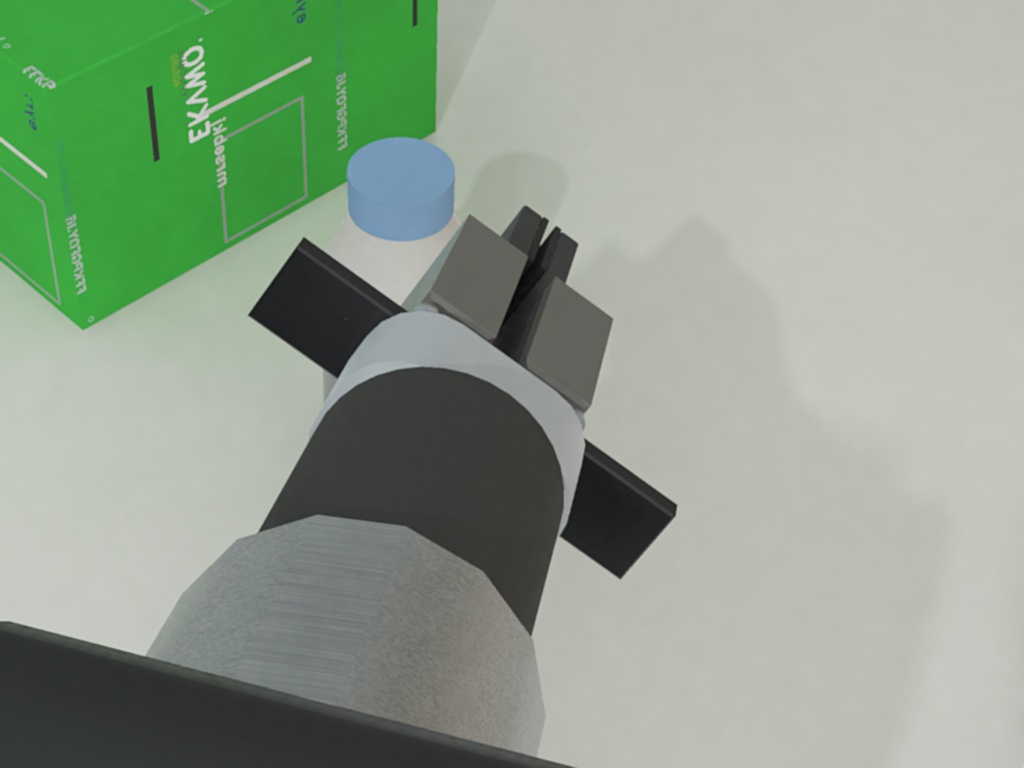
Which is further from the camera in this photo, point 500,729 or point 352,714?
point 500,729

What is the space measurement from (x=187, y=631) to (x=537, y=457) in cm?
9.1

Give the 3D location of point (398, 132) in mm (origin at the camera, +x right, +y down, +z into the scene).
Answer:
(-42, -93, 743)

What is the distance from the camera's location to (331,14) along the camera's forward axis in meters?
0.681

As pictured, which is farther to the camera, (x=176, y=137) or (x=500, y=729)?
(x=176, y=137)

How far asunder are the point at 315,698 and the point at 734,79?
0.587m

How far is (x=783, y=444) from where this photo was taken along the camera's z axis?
25.69 inches

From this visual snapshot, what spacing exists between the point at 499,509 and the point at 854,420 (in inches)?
14.56

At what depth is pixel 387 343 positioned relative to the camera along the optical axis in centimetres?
35.8

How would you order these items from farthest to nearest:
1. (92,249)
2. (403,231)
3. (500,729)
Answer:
(92,249), (403,231), (500,729)

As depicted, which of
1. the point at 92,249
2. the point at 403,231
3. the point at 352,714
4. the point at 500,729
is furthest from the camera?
the point at 92,249

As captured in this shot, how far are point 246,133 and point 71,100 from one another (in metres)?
0.080

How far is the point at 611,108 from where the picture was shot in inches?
30.55

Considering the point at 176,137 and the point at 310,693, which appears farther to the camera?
the point at 176,137

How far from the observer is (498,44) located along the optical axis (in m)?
0.803

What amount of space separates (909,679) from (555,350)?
23.9 centimetres

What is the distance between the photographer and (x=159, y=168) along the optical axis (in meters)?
0.660

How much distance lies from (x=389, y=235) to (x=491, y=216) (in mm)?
171

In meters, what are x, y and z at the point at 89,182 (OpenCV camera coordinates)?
(-0.134, -0.064, 0.640)

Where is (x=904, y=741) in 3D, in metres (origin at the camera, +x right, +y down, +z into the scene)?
(0.111, 0.101, 0.572)

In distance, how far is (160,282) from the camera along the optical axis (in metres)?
0.691

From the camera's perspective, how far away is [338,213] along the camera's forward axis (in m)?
0.725

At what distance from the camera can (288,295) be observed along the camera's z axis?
0.376 m
